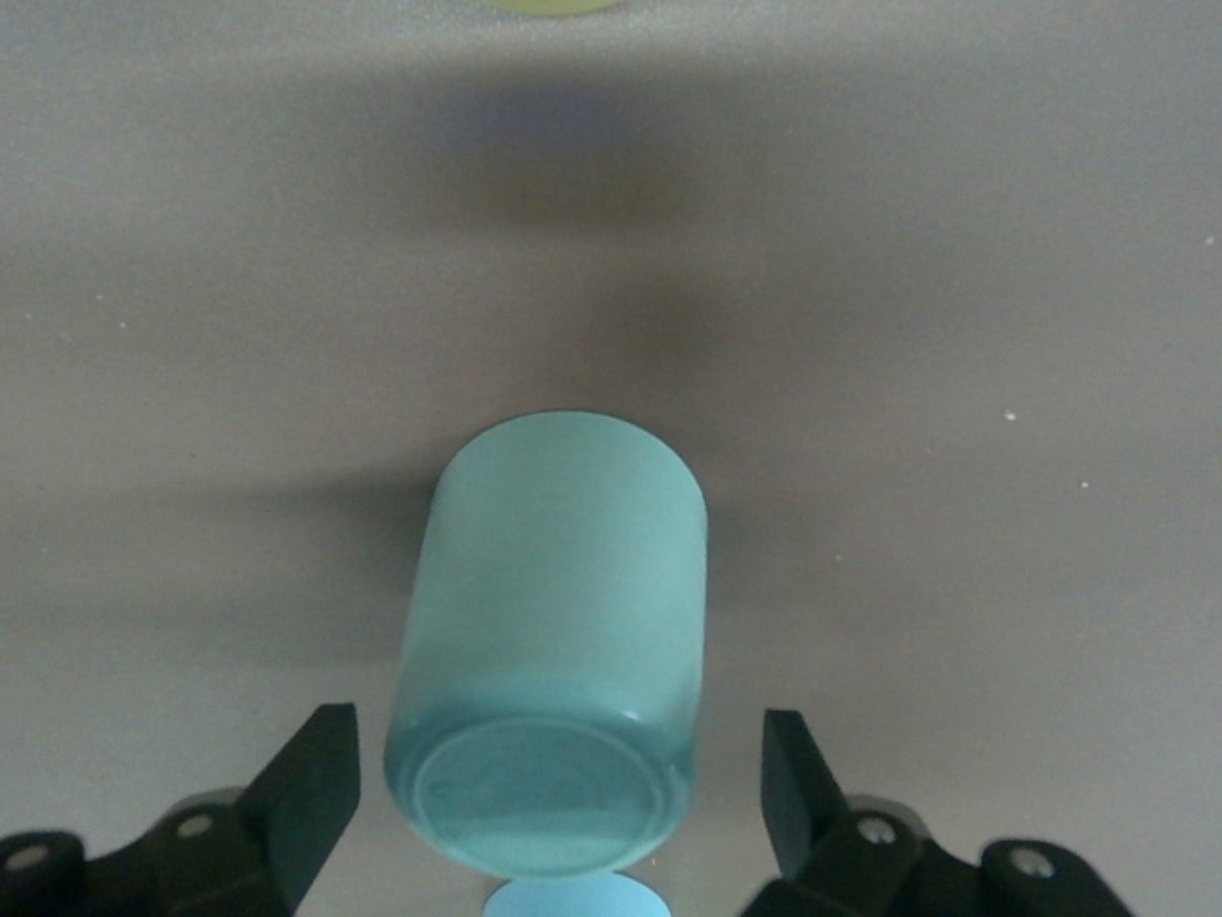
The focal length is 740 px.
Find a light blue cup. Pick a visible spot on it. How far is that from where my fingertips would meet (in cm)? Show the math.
Where the fingertips would meet: pixel (567, 730), depth: about 16.4 cm
Light blue cup: pixel (541, 740), depth: about 12.2 cm
Ahead = object depth - fingertip depth = 12.2 - 16.4 = -4.2 cm
Right of the fingertips: about -0.2 cm
Down from the fingertips: about -1.3 cm
Distance = sqrt(ahead^2 + right^2 + down^2) = sqrt((-4.2)^2 + (-0.2)^2 + (-1.3)^2) = 4.4 cm
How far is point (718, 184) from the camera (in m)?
0.158
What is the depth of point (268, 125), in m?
0.152
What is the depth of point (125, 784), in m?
0.251
